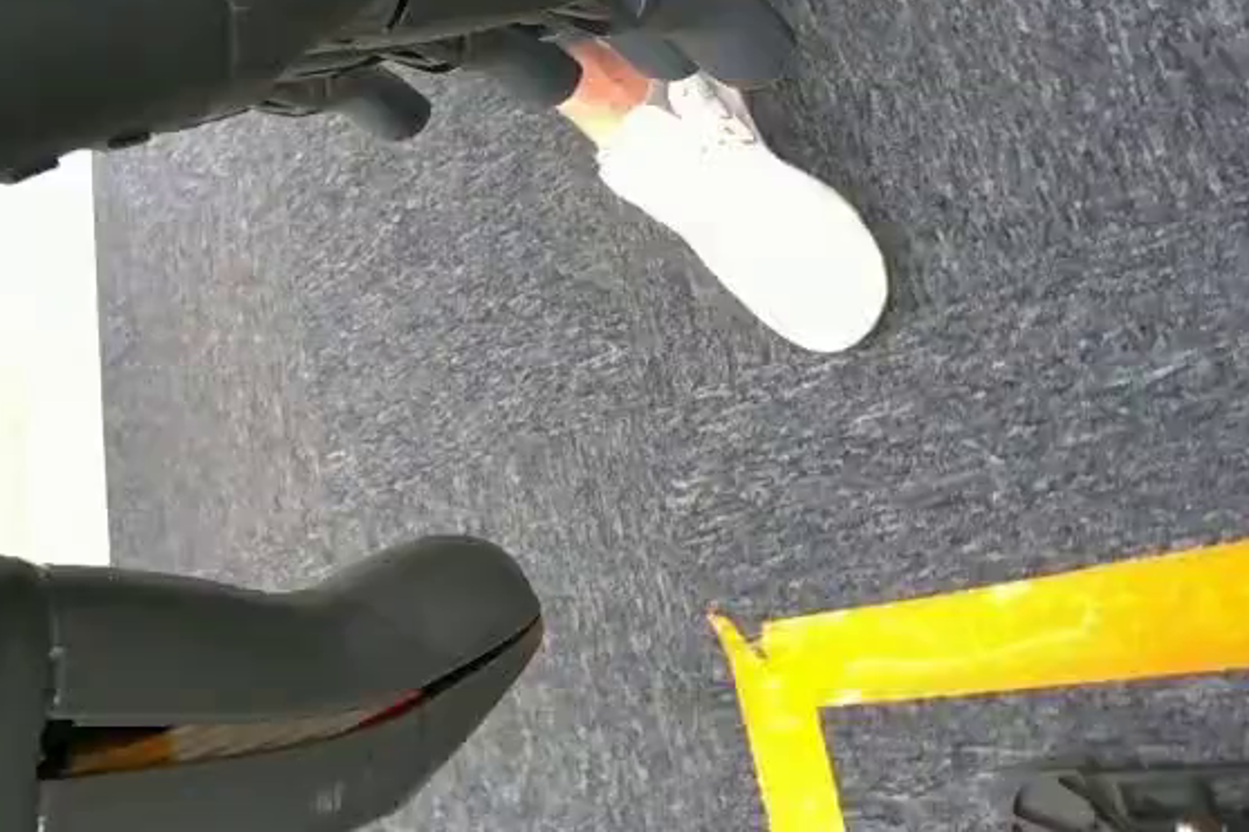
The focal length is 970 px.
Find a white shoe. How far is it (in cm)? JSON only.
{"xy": [768, 225], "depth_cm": 63.3}
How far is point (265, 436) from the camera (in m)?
1.169
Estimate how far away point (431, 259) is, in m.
0.981
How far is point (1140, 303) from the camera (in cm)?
53.3
